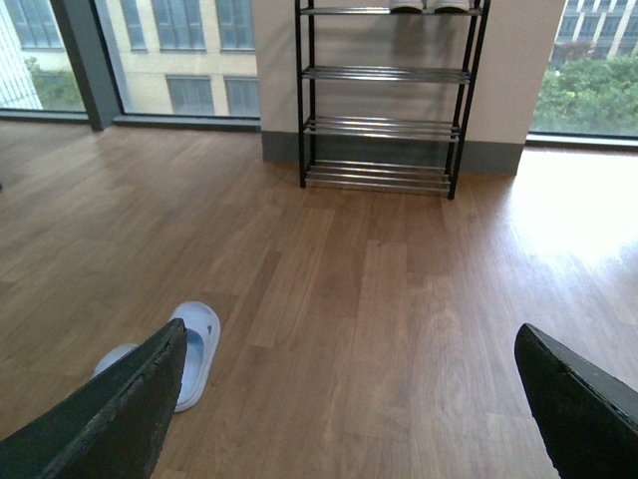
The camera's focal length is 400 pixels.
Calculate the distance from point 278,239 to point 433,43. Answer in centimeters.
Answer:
77.6 cm
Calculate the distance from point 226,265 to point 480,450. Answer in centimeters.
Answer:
66.9 cm
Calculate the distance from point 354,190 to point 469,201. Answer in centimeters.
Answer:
37.9 cm
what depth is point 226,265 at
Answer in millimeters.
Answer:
988 mm
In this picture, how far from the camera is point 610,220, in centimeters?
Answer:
117.3 cm
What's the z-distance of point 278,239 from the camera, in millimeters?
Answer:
1096 mm
